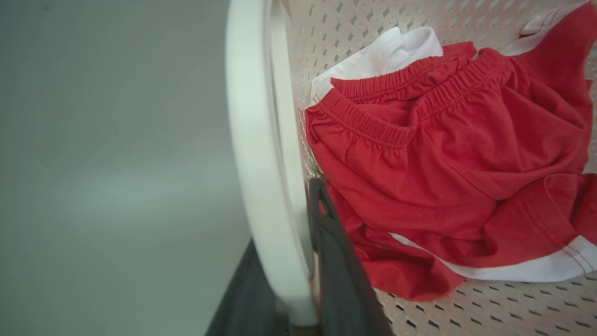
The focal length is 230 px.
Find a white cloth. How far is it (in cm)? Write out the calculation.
Pixel: (387, 51)
Edges: (312, 81), (436, 34)
Size in the image = √((436 - 312)² + (81 - 34)²) = 133 px
True size ≈ 10.4 cm
Depth = focal length × true size / size in the image = 230 × 10.4 / 133 = 18.0 cm
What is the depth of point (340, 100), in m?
0.162
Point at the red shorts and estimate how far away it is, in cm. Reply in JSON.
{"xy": [443, 163], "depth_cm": 15.3}
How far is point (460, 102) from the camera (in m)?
0.156
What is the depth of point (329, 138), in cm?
16.7
